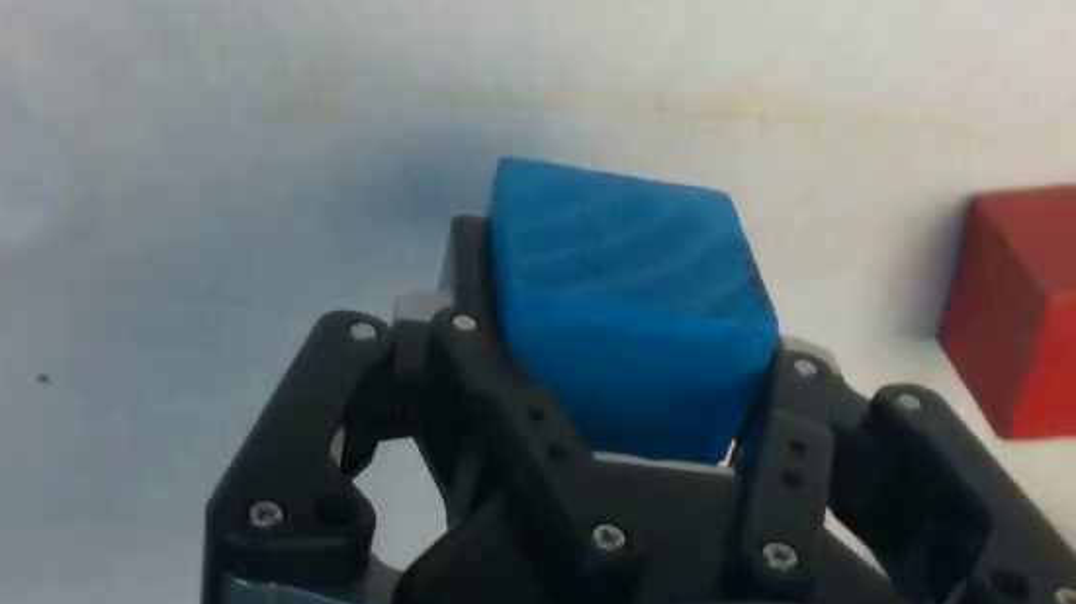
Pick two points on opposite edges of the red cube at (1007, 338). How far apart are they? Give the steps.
Real size ≈ 6.4 cm
Endpoints: (1007, 192), (1007, 436)
Apparent size = 436 - 192 = 244 px
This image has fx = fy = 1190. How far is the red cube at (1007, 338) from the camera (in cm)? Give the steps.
Distance = focal length * real size / apparent size = 1190 * 6.4 / 244 = 31.2 cm
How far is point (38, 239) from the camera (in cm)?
31.1
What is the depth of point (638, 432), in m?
0.194
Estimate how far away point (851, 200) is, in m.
0.317
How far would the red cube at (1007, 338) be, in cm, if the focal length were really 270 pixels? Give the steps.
Distance = focal length * real size / apparent size = 270 * 6.4 / 244 = 7.1 cm
